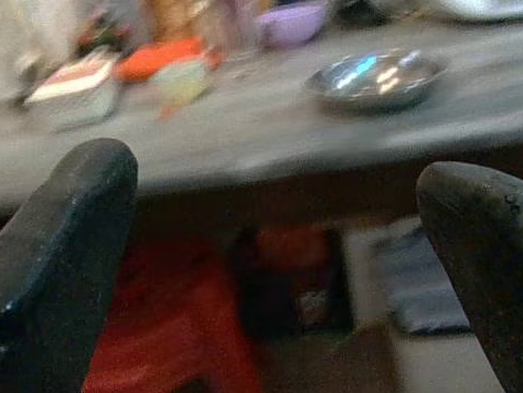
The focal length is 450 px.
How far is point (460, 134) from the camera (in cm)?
42.0
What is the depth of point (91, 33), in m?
0.924
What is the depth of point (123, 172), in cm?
9.0
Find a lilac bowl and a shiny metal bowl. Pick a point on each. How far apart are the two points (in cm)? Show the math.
Lilac bowl: at (288, 25), depth ~ 85.6 cm
Shiny metal bowl: at (374, 80), depth ~ 57.4 cm
Difference in the image plane ~ 16.8 cm
Depth difference = 85.6 - 57.4 = 28.2 cm
Distance = sqrt(difference in the image plane**2 + depth difference**2) = sqrt(16.8**2 + 28.2**2) = 32.8 cm
